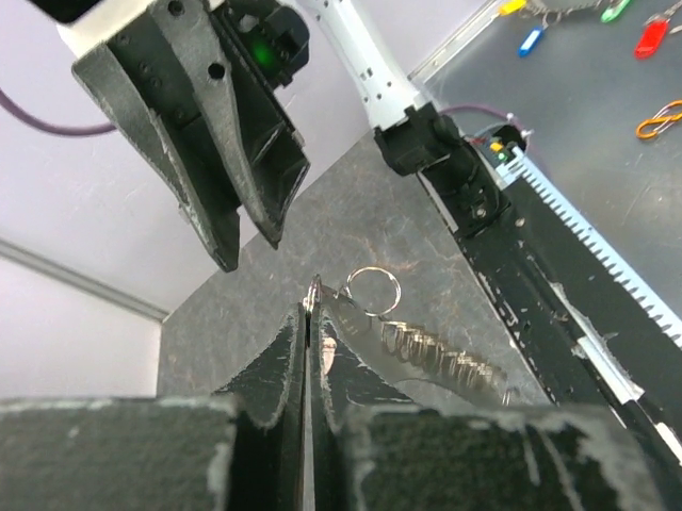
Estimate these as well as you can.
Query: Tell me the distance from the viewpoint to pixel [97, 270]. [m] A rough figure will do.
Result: about 1.02 m
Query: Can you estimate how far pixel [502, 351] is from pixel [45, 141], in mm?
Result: about 829 mm
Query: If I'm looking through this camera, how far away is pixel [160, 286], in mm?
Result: about 1089 mm
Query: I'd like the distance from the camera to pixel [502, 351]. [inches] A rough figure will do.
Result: about 20 in
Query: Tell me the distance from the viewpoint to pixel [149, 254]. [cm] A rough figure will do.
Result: about 102 cm
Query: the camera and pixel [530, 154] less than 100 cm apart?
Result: yes
